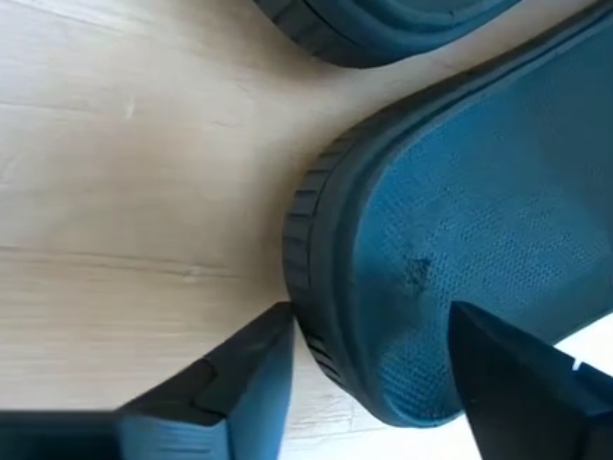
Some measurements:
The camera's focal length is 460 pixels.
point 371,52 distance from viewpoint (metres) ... 0.09
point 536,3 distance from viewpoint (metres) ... 0.14
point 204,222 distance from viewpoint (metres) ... 0.10
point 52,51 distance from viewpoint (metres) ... 0.09
